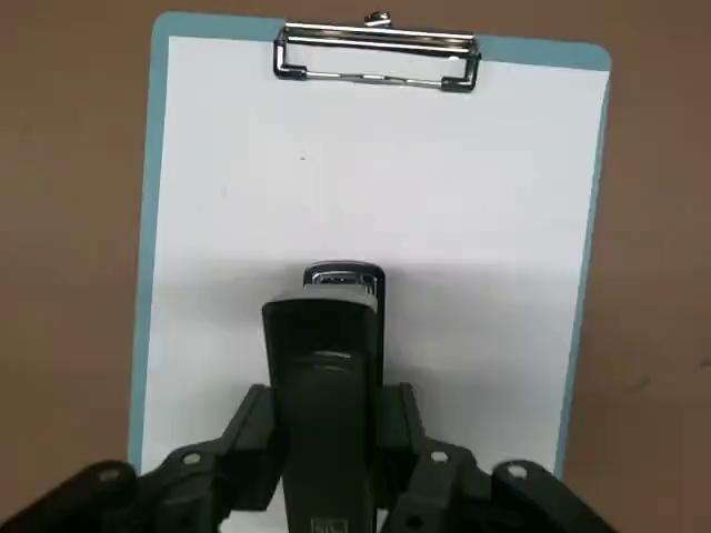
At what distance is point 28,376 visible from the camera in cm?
22.2

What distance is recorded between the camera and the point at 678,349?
0.210 metres

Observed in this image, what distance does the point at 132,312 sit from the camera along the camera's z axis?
21.8 cm

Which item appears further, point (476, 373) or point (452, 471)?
point (476, 373)

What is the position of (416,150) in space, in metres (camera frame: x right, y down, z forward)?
(0.027, -0.058, 0.206)

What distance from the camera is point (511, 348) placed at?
0.692 ft

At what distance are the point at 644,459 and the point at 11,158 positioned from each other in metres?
0.354

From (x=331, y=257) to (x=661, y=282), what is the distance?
162 millimetres

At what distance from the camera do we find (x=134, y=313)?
21.8 cm

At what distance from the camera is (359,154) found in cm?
20.7

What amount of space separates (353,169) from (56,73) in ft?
0.514

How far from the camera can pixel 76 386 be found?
0.221 meters

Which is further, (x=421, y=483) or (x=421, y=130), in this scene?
(x=421, y=130)

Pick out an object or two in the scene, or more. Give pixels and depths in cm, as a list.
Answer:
- stapler (324,378): 12.0 cm
- paper (454,200): 20.7 cm

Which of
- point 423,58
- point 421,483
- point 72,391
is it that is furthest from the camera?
point 72,391

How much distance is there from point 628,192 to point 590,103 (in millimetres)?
46

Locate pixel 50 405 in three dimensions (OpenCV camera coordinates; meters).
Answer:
(-0.161, 0.070, 0.223)

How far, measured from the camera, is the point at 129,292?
0.217 meters
